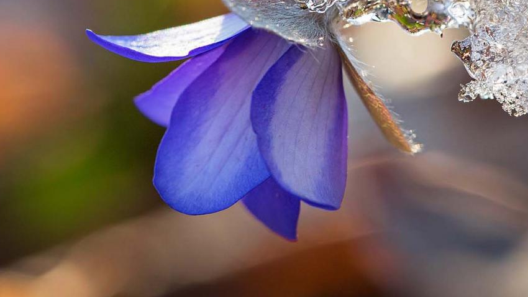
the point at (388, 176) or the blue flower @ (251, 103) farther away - The point at (388, 176).
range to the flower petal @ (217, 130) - 9 cm.
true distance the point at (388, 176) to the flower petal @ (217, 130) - 5 cm.
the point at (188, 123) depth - 9 cm.
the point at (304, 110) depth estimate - 8 cm.
